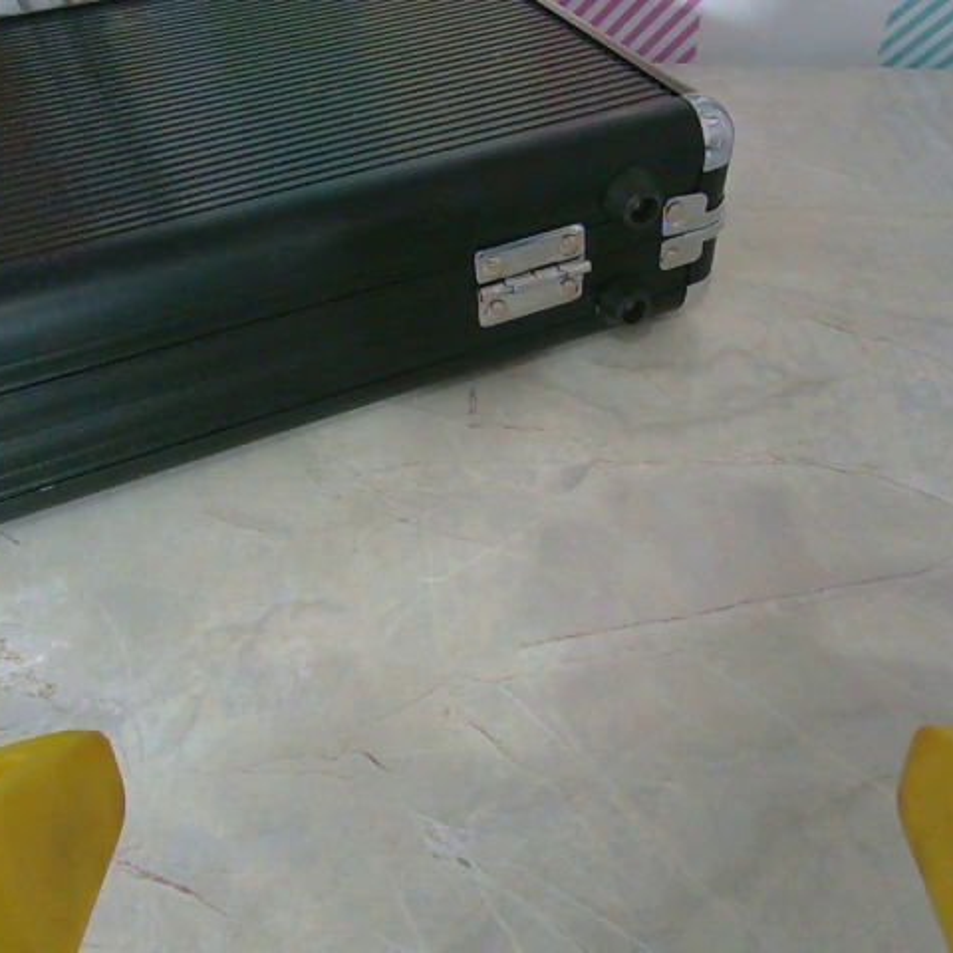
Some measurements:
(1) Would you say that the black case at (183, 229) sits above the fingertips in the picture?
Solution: yes
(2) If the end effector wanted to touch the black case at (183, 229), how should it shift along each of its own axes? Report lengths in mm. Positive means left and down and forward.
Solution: [73, -46, 116]
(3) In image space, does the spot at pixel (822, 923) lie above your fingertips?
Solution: no
